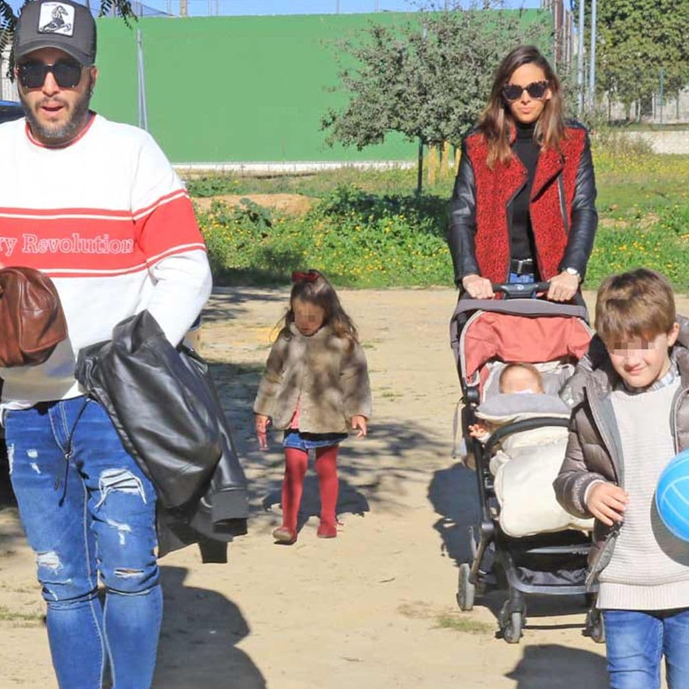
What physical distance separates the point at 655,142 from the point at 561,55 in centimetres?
1774

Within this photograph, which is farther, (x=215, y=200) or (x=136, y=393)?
(x=215, y=200)

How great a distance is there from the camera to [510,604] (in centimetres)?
550

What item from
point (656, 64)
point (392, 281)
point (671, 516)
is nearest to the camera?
point (671, 516)

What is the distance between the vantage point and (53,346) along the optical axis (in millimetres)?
3741

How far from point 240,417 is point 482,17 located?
13.5 metres

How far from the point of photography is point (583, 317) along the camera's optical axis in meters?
6.11

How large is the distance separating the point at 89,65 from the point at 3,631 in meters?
2.51

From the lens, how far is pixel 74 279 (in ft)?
12.7

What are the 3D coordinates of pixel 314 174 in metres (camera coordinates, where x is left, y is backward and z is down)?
(0.88, -41.68, -4.93)

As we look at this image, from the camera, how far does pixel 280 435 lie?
9.54 m

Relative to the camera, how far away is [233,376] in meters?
11.8

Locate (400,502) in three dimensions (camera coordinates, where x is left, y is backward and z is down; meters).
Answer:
(-0.30, -7.79, 0.85)

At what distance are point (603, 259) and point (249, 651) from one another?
14594mm

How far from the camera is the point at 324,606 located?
5.97 meters

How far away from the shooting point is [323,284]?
709 cm

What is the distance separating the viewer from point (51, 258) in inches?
152

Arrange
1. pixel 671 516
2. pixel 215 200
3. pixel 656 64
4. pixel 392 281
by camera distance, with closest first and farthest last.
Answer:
pixel 671 516, pixel 392 281, pixel 215 200, pixel 656 64

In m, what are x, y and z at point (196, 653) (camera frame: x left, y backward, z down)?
(0.55, -5.36, 1.15)

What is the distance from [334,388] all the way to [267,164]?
134 feet

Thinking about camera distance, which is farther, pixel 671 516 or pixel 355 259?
pixel 355 259

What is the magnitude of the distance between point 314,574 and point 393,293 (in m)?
11.4

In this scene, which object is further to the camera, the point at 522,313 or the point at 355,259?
the point at 355,259
